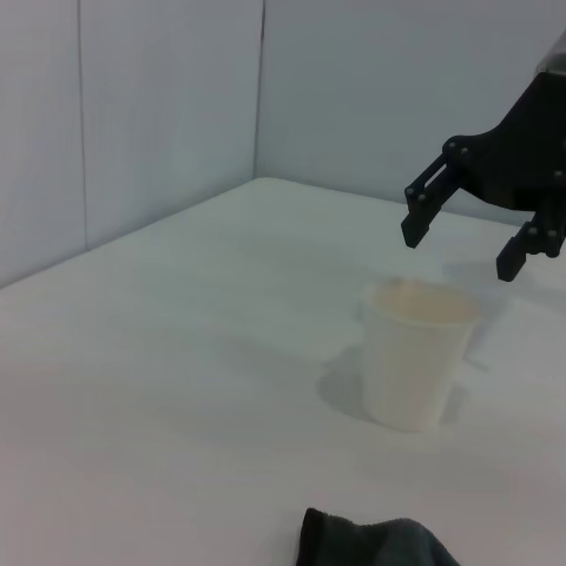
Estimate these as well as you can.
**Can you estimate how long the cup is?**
3.9 inches.

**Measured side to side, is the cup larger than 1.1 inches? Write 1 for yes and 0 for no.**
1

